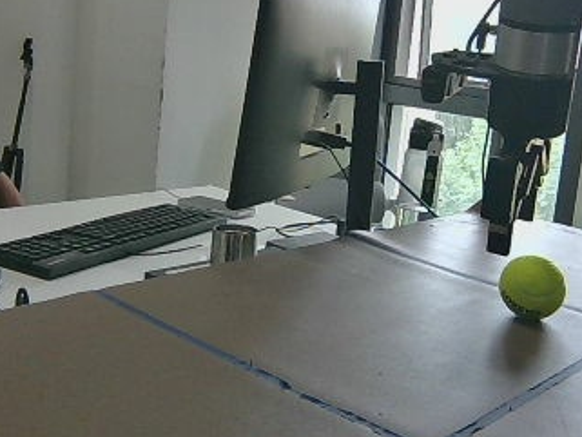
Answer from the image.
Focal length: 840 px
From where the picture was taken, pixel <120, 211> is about 1.58 metres away.
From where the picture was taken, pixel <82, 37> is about 2.62 metres away.
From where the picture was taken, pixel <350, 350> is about 0.76 metres away.
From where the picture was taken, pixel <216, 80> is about 2.62 metres away.
